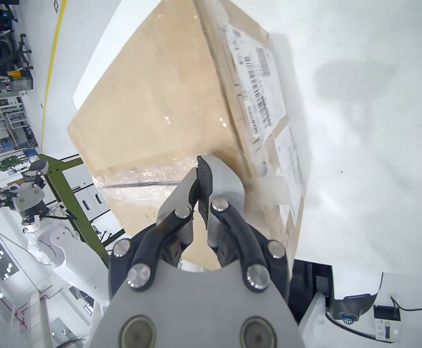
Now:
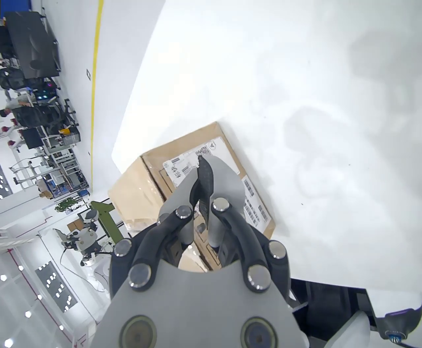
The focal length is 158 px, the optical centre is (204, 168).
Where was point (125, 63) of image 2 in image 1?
out of view
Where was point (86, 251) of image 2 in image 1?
[27, 213]
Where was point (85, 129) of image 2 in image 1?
[40, 74]
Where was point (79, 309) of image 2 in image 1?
[21, 277]
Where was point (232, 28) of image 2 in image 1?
out of view
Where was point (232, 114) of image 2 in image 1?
[293, 30]
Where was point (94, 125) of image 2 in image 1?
[52, 71]
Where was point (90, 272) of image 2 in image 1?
[31, 240]
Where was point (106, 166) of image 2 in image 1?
[61, 124]
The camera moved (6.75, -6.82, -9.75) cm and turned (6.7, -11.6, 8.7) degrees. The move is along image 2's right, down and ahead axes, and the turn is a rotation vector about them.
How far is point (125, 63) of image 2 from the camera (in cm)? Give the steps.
In image 1: out of view, so can't triangulate
Depth ~ 146.4 cm
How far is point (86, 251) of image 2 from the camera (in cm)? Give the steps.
In image 1: (27, 213)
Lens distortion: too large to triangulate
Depth ~ 49.9 cm
